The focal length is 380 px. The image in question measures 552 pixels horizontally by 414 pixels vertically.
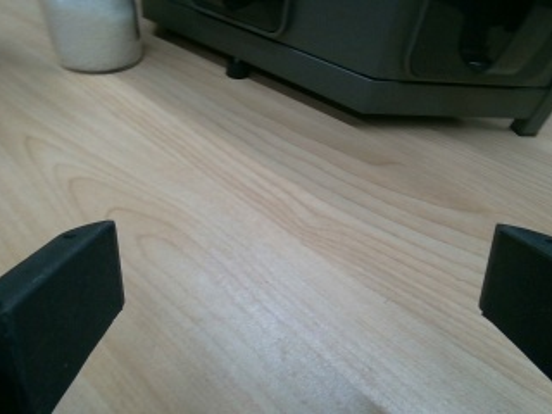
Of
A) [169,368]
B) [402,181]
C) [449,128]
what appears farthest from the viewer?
[449,128]

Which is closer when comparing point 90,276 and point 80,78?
point 90,276

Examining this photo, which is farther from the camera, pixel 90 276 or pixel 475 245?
pixel 475 245

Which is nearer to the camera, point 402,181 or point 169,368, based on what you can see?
point 169,368

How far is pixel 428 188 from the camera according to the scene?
20.1 cm

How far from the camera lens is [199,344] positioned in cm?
12.3

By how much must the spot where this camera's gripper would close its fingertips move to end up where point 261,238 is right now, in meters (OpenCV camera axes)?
(-0.012, 0.007, 0.049)

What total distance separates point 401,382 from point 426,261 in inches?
2.29

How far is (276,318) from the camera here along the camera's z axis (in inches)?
5.28

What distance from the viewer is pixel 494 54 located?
21.0cm

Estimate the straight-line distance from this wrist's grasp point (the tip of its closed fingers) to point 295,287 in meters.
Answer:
0.040

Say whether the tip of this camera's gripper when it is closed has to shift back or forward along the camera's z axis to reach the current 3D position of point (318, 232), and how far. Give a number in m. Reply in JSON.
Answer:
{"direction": "forward", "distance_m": 0.056}

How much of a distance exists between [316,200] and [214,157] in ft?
0.198

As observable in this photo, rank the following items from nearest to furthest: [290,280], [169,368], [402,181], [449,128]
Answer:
[169,368] → [290,280] → [402,181] → [449,128]

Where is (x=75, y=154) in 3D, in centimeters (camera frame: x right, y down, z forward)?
(-10.4, -2.7, 19.1)

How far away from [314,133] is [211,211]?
9.3 centimetres

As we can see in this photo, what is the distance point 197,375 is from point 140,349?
2.1 centimetres

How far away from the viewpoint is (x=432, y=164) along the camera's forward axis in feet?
0.721

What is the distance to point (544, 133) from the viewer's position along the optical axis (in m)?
0.268

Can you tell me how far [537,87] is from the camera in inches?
9.31

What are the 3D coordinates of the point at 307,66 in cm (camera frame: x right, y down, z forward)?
(2.1, -9.1, 24.4)

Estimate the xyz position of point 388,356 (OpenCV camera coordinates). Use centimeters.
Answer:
(3.8, 5.1, 12.8)

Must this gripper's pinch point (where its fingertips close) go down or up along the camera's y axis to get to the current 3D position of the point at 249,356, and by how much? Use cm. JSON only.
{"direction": "down", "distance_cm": 4.2}

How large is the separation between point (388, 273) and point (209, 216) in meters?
0.081

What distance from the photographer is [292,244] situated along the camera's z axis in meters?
0.161

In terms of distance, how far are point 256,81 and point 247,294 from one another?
0.613 ft

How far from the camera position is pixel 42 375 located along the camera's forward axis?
6.0 cm
